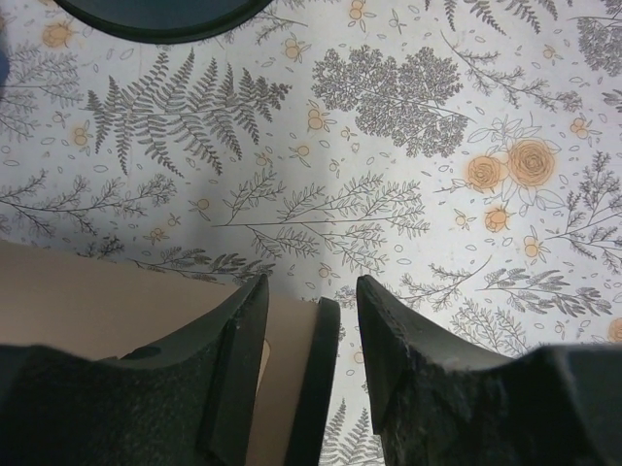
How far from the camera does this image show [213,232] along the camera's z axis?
0.964 feet

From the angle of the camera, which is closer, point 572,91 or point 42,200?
point 42,200

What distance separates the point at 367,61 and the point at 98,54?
0.211 metres

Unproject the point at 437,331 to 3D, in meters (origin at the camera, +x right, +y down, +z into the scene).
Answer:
(0.030, 0.023, 0.091)

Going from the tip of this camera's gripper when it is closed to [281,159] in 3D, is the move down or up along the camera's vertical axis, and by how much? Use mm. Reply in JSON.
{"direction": "up", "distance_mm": 80}

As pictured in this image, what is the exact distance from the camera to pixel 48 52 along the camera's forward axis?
29.1cm

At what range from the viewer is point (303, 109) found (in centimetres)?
30.1

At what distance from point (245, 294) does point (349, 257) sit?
184mm

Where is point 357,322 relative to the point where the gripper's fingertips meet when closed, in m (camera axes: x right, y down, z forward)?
(0.034, 0.048, 0.149)

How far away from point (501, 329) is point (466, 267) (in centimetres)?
5.8

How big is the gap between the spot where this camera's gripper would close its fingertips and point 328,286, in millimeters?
150

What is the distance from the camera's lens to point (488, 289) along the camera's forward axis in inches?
11.99

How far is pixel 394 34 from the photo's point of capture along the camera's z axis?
30.6 cm

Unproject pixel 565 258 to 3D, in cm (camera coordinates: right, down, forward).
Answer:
(20.6, 1.7, 30.9)

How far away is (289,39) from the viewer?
0.989ft

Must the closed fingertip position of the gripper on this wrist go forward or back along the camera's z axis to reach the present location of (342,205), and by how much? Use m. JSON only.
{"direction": "forward", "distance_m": 0.151}

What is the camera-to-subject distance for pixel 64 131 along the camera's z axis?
29.0 centimetres

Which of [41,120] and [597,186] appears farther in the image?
[597,186]

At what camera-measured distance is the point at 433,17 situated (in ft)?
1.013

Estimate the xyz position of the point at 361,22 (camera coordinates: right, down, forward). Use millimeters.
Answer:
(38, -174, 305)

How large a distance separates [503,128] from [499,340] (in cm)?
17.2

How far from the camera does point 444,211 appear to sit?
304 millimetres

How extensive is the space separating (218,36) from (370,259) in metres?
0.214

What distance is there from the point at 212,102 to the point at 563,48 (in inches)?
11.54
